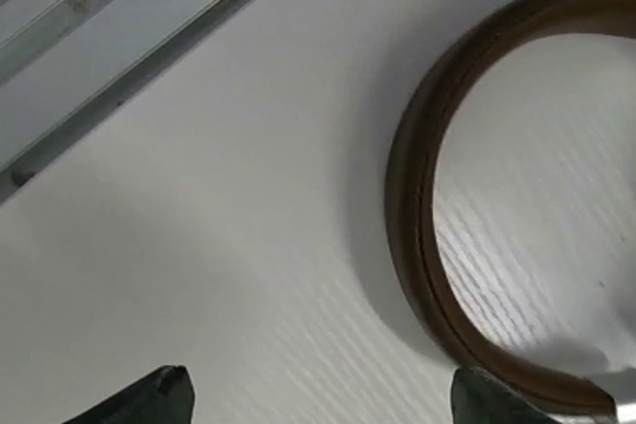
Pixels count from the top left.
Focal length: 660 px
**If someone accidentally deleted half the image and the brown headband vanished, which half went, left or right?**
right

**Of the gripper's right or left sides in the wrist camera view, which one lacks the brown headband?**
left

